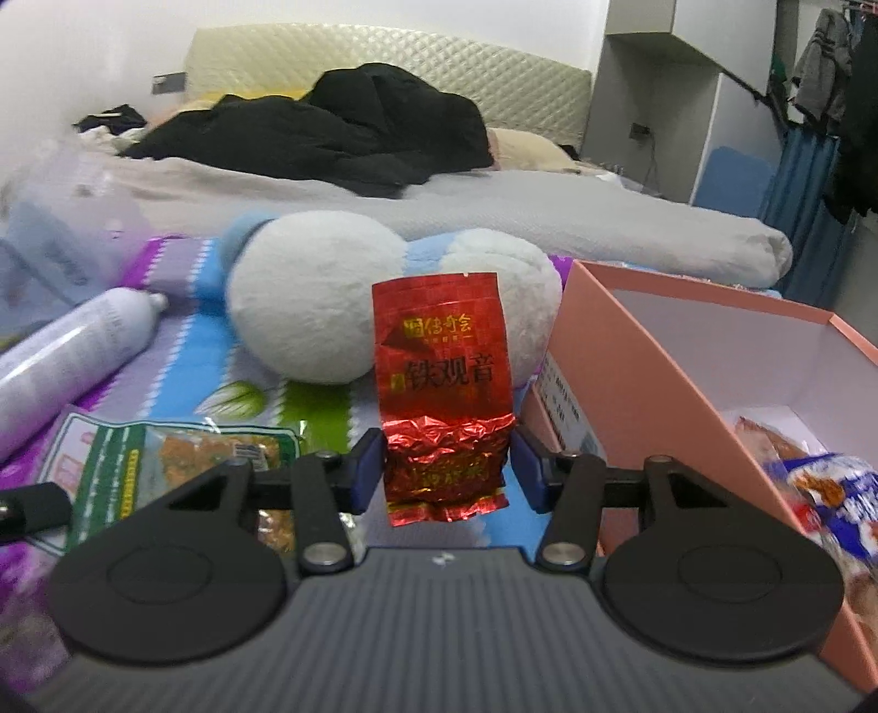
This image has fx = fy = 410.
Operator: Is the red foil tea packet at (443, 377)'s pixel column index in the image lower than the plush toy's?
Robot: No.
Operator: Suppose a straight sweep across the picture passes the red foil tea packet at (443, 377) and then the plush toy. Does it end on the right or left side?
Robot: Left.
